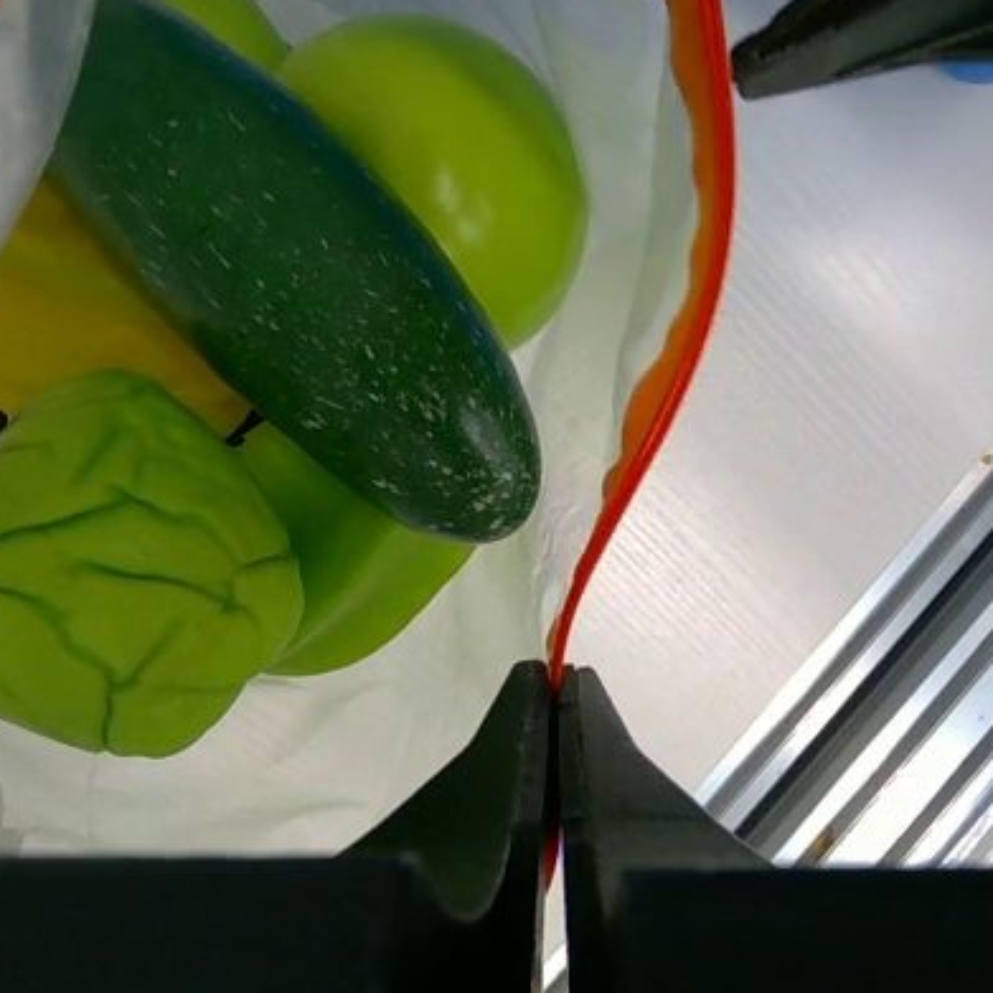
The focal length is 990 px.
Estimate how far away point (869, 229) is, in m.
0.36
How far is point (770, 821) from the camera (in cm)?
38.4
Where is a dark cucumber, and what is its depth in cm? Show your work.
Position in the image: (293, 250)
Edge pixels: (85, 56), (526, 513)
Size in the image = √((526 - 85)² + (513 - 56)²) = 635 px
Actual size ≈ 10.9 cm
Depth = focal length × actual size / size in the image = 990 × 10.9 / 635 = 17.0 cm
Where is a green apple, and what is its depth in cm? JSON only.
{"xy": [450, 133], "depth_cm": 19.5}
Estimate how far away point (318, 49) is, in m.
0.20
